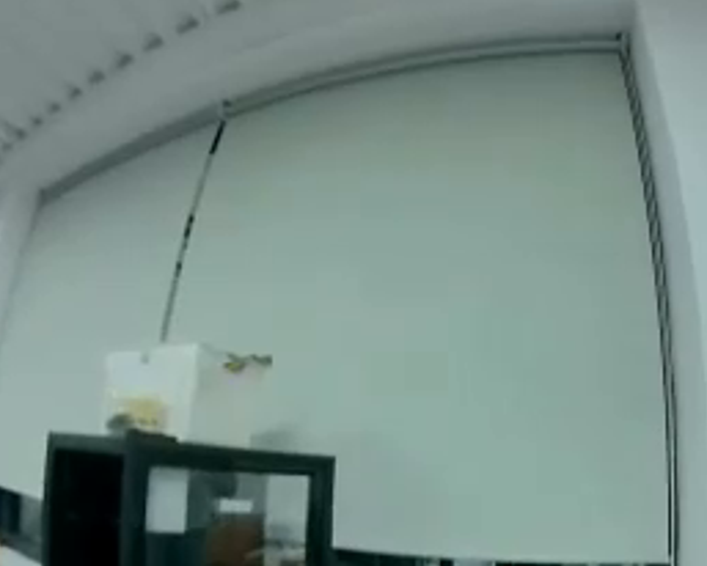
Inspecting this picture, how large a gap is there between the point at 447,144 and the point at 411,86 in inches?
15.03

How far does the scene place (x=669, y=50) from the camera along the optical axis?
3.560 ft

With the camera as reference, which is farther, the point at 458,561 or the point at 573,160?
the point at 573,160

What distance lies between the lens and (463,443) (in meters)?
1.023

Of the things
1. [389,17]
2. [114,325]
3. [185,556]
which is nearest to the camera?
[185,556]

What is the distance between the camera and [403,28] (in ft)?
5.408

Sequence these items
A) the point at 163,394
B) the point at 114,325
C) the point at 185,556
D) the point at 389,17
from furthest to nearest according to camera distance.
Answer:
the point at 114,325, the point at 389,17, the point at 163,394, the point at 185,556

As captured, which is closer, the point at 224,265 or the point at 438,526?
the point at 438,526

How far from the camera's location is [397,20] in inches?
63.92

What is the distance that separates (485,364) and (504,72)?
1163mm

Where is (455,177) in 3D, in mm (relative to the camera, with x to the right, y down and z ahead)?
(323, -363, 1400)

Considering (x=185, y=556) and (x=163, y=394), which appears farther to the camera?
(x=163, y=394)

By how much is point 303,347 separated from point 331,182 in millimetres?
626

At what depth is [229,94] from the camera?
6.864 feet

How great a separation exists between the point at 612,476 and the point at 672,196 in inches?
31.17

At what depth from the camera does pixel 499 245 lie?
4.017ft

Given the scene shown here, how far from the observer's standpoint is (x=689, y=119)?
3.125ft

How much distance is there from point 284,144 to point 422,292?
965mm

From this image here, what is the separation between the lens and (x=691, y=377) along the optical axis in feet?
2.411

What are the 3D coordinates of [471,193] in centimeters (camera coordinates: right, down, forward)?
(36.7, -30.1, 134.6)

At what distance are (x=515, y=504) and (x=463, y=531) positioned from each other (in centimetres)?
16.1

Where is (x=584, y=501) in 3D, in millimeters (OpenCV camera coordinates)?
(555, 536, 821)

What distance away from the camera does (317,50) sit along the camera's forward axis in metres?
1.821
